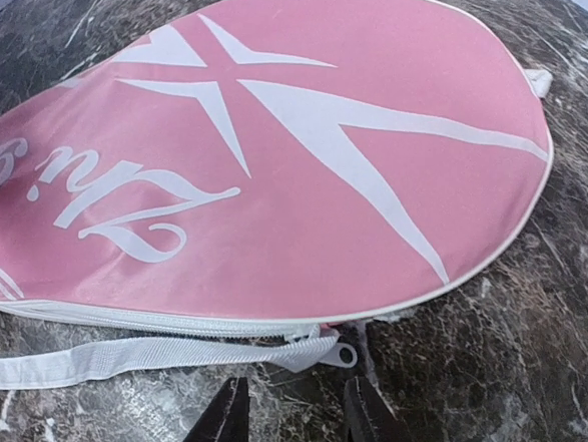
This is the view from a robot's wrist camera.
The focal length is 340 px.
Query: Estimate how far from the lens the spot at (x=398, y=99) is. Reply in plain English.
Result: Along the camera's viewing axis, the spot at (x=398, y=99) is 16.7 cm out.
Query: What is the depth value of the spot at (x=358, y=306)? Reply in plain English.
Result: The distance from the camera to the spot at (x=358, y=306) is 13.4 cm.
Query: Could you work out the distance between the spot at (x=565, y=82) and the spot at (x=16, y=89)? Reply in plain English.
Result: A straight line from the spot at (x=565, y=82) to the spot at (x=16, y=89) would be 46.2 cm long.
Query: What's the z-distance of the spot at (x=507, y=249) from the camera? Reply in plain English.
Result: The estimated depth of the spot at (x=507, y=249) from the camera is 14.0 cm.
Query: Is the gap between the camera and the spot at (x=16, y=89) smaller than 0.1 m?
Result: Nope
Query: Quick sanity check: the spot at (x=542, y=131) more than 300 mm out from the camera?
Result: Nope
